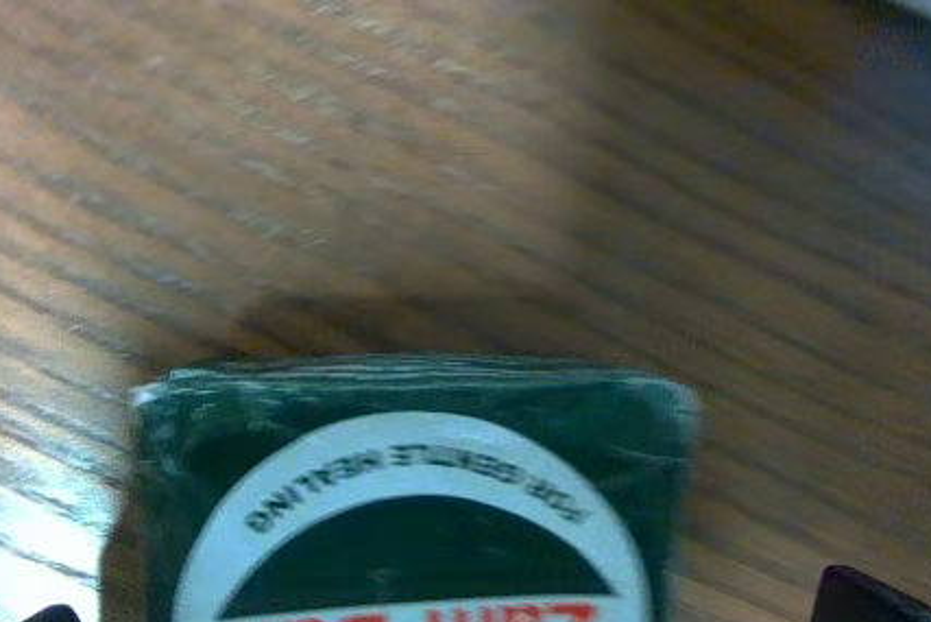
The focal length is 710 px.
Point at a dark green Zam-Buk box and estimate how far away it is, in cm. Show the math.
Position in the image: (415, 505)
Edges: (149, 570), (663, 570)
Apparent size = 663 - 149 = 514 px
Actual size ≈ 6.0 cm
Distance from the camera = focal length * actual size / apparent size = 710 * 6.0 / 514 = 8.3 cm
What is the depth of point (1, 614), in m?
0.10
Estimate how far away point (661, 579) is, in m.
0.08
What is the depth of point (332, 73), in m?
0.10
